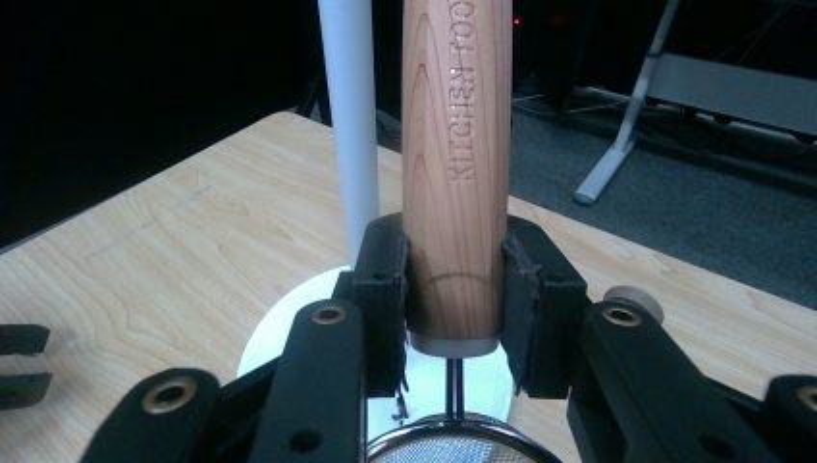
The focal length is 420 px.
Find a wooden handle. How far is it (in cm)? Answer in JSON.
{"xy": [455, 29], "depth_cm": 8.6}
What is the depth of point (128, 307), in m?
0.383
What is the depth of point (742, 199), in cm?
140.3
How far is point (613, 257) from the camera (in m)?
0.412
